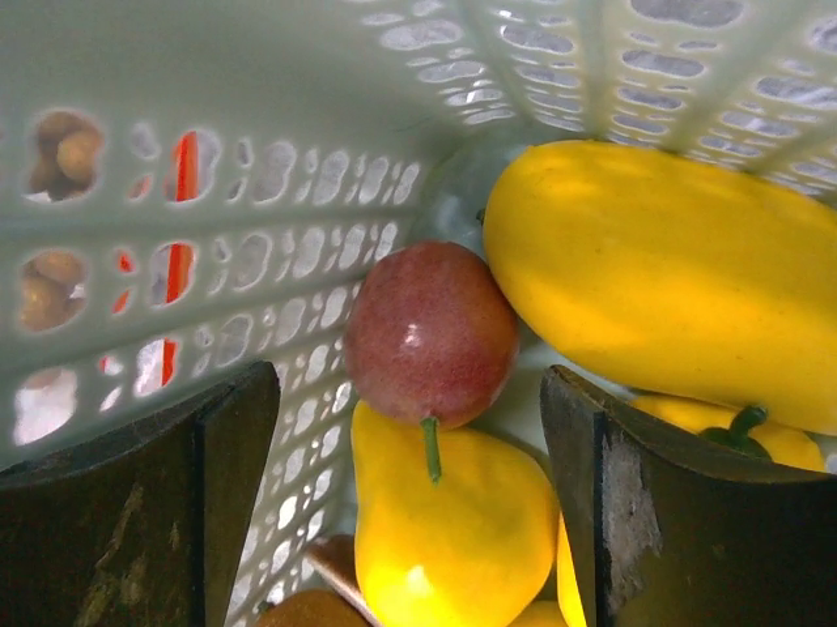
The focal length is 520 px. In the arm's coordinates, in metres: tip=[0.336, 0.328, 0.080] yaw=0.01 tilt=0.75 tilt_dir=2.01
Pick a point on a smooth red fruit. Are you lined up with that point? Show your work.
Smooth red fruit: pixel (432, 342)
Where the gripper would land if lowered straight down: (420, 365)
Gap right in the picture ≈ 0.003 m
Gap up in the picture ≈ 0.007 m
Picture right, in the arm's axes = (cos(yaw), sin(yaw)) = (cos(0.01), sin(0.01)) = (1.000, 0.010)
Picture up, in the arm's axes = (-sin(yaw), cos(yaw)) = (-0.010, 1.000)
Move = gap right * picture right + gap up * picture up = 0.003 * (1.000, 0.010) + 0.007 * (-0.010, 1.000) = (0.003, 0.007) m
Goal = tip + move = (0.336, 0.328) + (0.003, 0.007) = (0.339, 0.335) m
Length of the move = sqrt(0.003^2 + 0.007^2) = 0.008 m
Lined up (within 0.02 m)? 0.008 < 0.02, so yes
